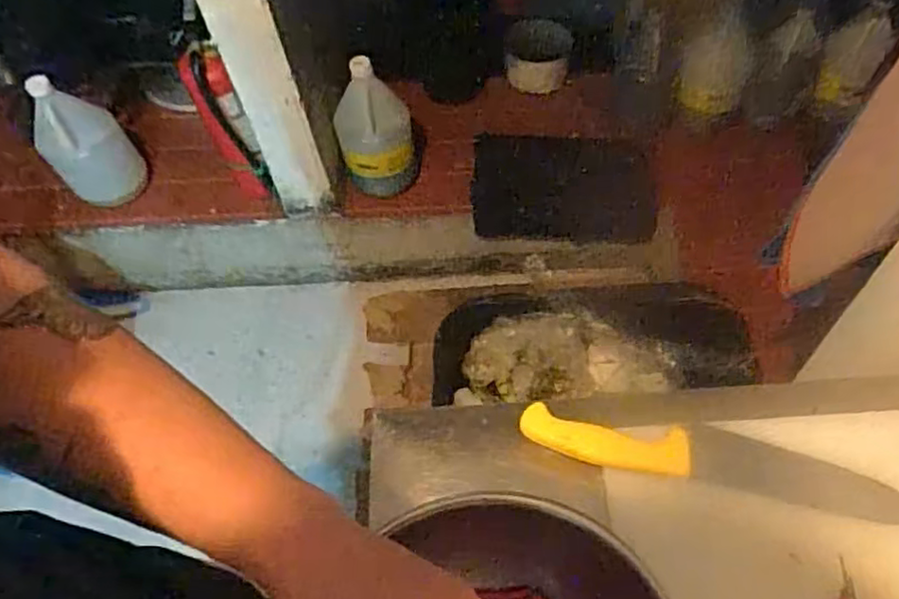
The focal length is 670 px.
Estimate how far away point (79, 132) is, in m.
1.240
